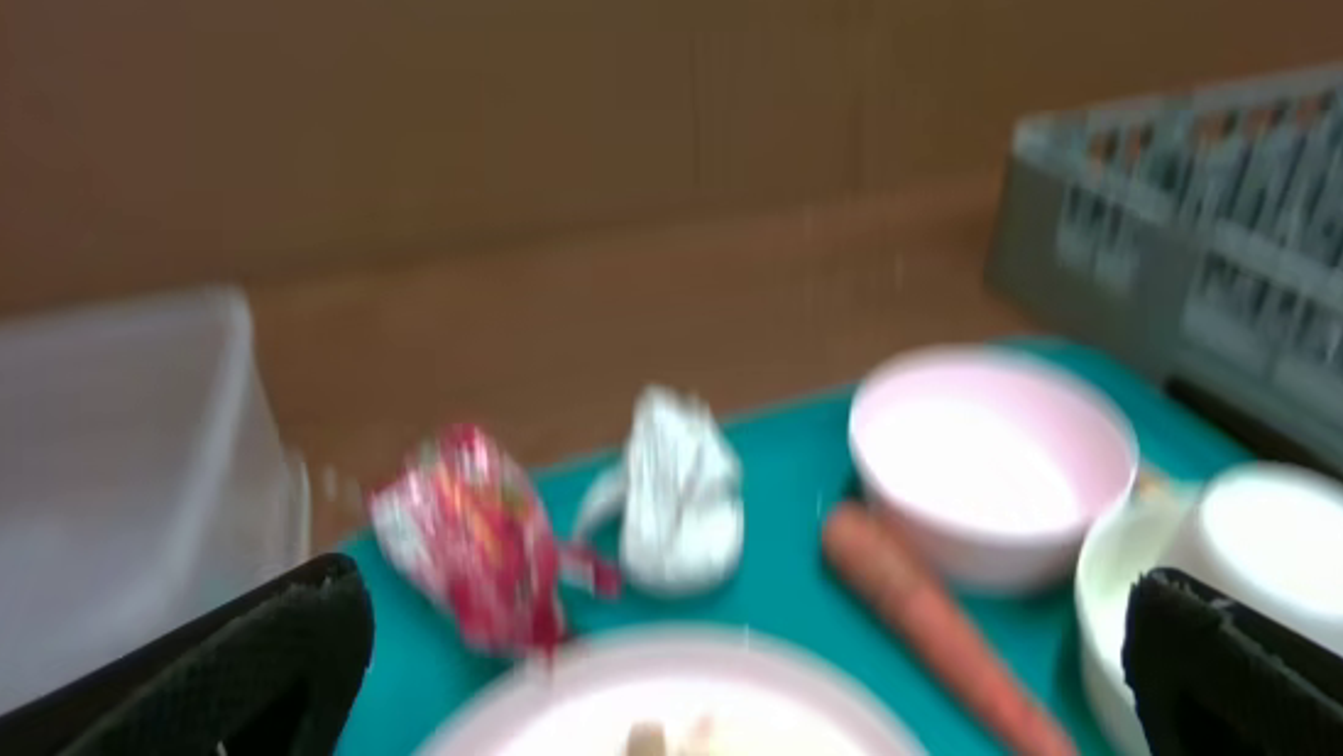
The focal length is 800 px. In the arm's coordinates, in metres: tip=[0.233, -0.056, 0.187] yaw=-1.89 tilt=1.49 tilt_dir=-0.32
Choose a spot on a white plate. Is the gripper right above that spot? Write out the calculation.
White plate: at (669, 674)
Spot straight below the gripper: below the image
Gap right in the image: about -0.031 m
Gap up in the image: about 0.117 m
Image right, in the arm's axes = (cos(yaw), sin(yaw)) = (cos(-1.89), sin(-1.89)) = (-0.314, -0.949)
Image up, in the arm's axes = (-sin(yaw), cos(yaw)) = (0.949, -0.314)
Move = gap right * image right + gap up * image up = -0.031 * (-0.314, -0.949) + 0.117 * (0.949, -0.314) = (0.121, -0.007) m
Goal = tip + move = (0.233, -0.056) + (0.121, -0.007) = (0.354, -0.063) m
Length of the move = sqrt(0.121^2 + (-0.007)^2) = 0.121 m
Lined up (within 0.02 m)? 0.121 >= 0.02, so no
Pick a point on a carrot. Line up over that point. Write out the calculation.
Carrot: at (876, 568)
Spot straight below the gripper: below the image
Gap right in the image: about 0.049 m
Gap up in the image: about 0.154 m
Image right, in the arm's axes = (cos(yaw), sin(yaw)) = (cos(-1.89), sin(-1.89)) = (-0.314, -0.949)
Image up, in the arm's axes = (-sin(yaw), cos(yaw)) = (0.949, -0.314)
Move = gap right * image right + gap up * image up = 0.049 * (-0.314, -0.949) + 0.154 * (0.949, -0.314) = (0.131, -0.095) m
Goal = tip + move = (0.233, -0.056) + (0.131, -0.095) = (0.364, -0.151) m
Length of the move = sqrt(0.131^2 + (-0.095)^2) = 0.162 m
Lined up to begin with (within 0.02 m)? 0.162 >= 0.02, so no
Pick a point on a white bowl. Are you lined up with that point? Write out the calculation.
White bowl: at (996, 451)
Spot straight below the gripper: below the image
Gap right in the image: about 0.117 m
Gap up in the image: about 0.230 m
Image right, in the arm's axes = (cos(yaw), sin(yaw)) = (cos(-1.89), sin(-1.89)) = (-0.314, -0.949)
Image up, in the arm's axes = (-sin(yaw), cos(yaw)) = (0.949, -0.314)
Move = gap right * image right + gap up * image up = 0.117 * (-0.314, -0.949) + 0.230 * (0.949, -0.314) = (0.182, -0.183) m
Goal = tip + move = (0.233, -0.056) + (0.182, -0.183) = (0.415, -0.239) m
Length of the move = sqrt(0.182^2 + (-0.183)^2) = 0.258 m
Lined up (within 0.02 m)? 0.258 >= 0.02, so no
